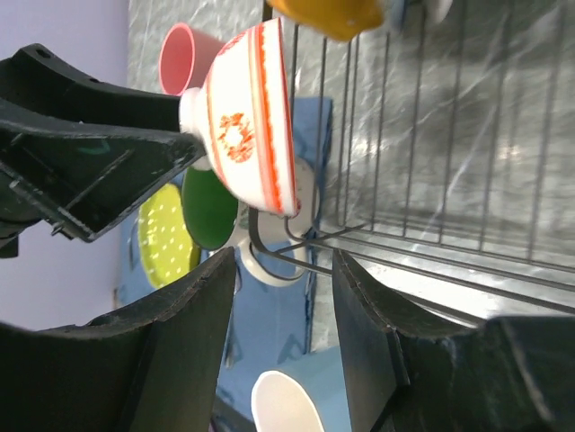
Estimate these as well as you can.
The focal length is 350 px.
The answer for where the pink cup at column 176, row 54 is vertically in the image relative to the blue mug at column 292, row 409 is up.
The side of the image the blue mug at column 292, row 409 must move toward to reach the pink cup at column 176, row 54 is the left.
